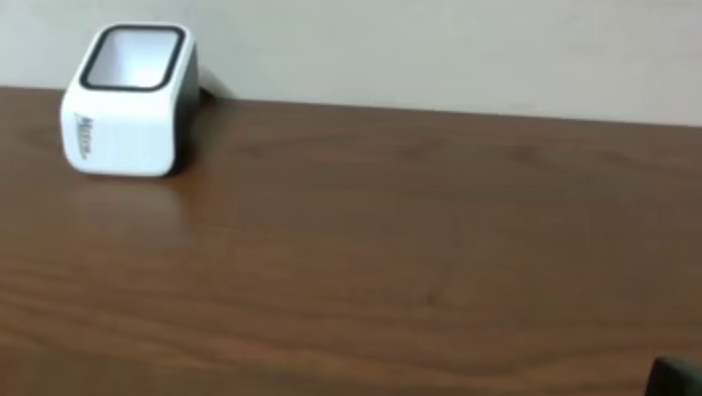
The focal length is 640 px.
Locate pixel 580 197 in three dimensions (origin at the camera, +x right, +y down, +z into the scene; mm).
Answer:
(167, -1, 485)

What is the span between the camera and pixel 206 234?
424 mm

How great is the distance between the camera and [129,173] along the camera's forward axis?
1.580 feet

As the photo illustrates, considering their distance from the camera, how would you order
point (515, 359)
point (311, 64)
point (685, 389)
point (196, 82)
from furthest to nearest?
1. point (311, 64)
2. point (196, 82)
3. point (515, 359)
4. point (685, 389)

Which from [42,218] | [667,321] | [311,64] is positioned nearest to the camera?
[667,321]

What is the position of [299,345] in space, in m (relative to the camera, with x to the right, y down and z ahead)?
(-0.028, 0.078, 0.341)

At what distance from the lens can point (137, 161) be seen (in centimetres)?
47.6

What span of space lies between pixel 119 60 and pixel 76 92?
49 millimetres

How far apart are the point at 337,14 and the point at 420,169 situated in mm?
165

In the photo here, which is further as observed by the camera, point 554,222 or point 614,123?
point 614,123

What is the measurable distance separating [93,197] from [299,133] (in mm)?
183

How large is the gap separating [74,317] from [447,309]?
0.212m

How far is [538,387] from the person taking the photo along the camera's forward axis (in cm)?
32.5

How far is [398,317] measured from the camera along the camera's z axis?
0.363m

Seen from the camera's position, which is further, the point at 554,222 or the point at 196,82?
the point at 196,82

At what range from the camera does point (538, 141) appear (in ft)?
1.841

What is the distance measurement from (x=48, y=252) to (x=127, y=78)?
0.154 meters

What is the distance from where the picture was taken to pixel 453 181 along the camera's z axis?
0.499 meters

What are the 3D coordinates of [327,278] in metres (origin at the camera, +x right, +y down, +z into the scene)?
(-0.015, 0.049, 0.392)

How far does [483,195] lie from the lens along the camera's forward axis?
48.3cm

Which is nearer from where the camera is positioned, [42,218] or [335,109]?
[42,218]

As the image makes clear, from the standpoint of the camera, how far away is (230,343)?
340 millimetres

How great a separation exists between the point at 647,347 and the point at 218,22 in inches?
17.09
